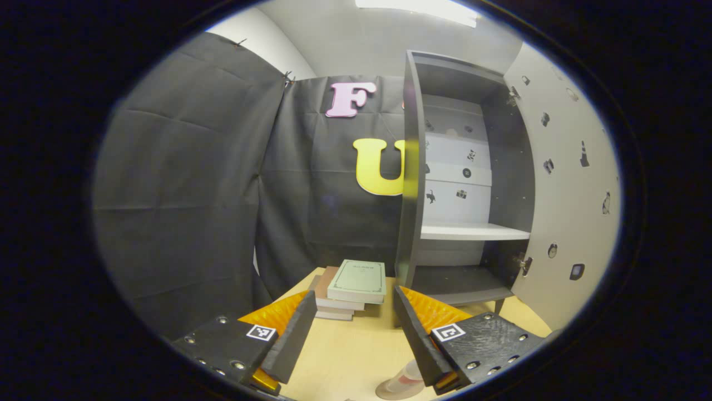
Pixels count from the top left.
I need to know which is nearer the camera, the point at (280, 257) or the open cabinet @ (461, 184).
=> the open cabinet @ (461, 184)
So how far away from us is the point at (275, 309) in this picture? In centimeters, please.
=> 10.0 cm
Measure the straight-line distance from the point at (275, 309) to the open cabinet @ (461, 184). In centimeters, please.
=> 73.2 cm
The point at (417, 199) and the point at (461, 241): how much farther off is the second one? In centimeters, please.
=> 20.3 cm
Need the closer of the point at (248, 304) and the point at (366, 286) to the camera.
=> the point at (366, 286)
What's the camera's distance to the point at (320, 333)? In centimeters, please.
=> 35.6 cm
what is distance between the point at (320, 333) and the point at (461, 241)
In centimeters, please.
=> 59.4 cm
